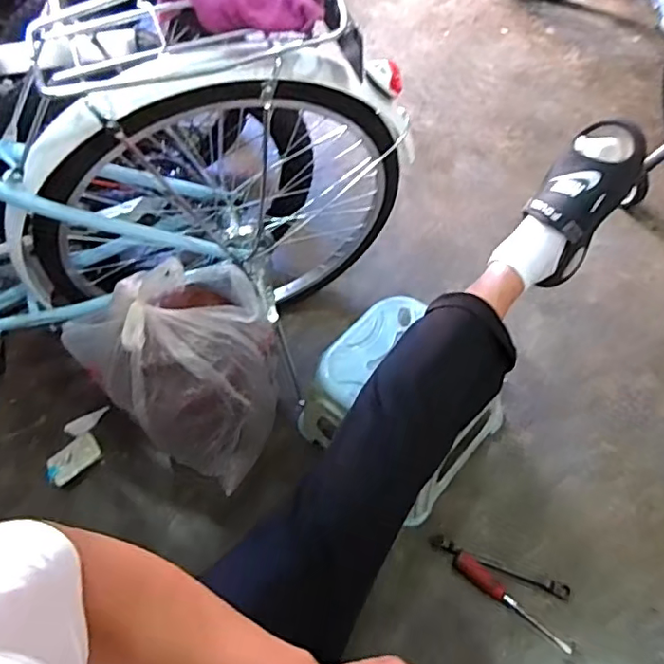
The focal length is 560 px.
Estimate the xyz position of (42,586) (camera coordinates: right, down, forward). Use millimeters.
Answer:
(-117, 102, 226)

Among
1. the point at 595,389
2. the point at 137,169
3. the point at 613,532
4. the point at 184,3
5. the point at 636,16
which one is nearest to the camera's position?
the point at 184,3

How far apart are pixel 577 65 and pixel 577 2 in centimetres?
33.4

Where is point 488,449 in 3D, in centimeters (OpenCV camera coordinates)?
(27.4, 20.5, 98.1)

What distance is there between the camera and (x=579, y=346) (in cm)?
108.5

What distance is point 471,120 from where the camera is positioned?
4.714 ft

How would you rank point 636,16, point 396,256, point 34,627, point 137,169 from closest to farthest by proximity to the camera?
point 34,627 → point 137,169 → point 396,256 → point 636,16

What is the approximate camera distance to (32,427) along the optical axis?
3.499ft

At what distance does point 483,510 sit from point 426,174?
797 millimetres

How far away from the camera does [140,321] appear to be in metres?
0.704

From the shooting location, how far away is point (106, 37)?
0.696 metres

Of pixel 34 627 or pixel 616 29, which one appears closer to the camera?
pixel 34 627

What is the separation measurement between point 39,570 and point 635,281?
3.881ft

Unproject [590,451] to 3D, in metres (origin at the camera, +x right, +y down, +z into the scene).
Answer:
(0.448, 0.206, 0.974)

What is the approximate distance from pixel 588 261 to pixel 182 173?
82.6 centimetres

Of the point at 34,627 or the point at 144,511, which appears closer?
the point at 34,627

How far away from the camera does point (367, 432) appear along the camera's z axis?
68.3 cm

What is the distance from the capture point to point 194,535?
94.8 cm

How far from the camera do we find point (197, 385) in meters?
0.765

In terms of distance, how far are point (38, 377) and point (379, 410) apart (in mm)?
759

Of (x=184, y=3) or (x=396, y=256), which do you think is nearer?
(x=184, y=3)

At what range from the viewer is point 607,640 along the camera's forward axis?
83.1 centimetres

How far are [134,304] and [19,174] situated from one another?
0.195 metres
